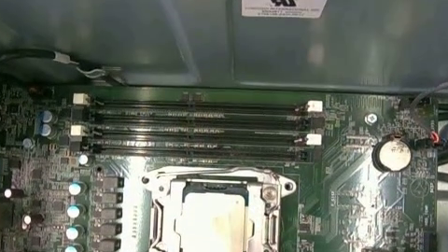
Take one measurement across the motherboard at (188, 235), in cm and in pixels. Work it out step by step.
True size ≈ 28.9 cm
Edge pixels: (0, 234), (434, 238)
Apparent size = sqrt((434 - 0)^2 + (238 - 234)^2) = 434 px
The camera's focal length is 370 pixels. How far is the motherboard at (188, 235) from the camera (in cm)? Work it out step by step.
Distance from the camera = focal length * true size / apparent size = 370 * 28.9 / 434 = 24.6 cm
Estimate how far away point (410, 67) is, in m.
0.198
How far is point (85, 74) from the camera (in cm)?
23.6
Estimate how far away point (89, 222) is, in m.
0.250
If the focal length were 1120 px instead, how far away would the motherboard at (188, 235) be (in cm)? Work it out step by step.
Distance from the camera = focal length * true size / apparent size = 1120 * 28.9 / 434 = 74.6 cm
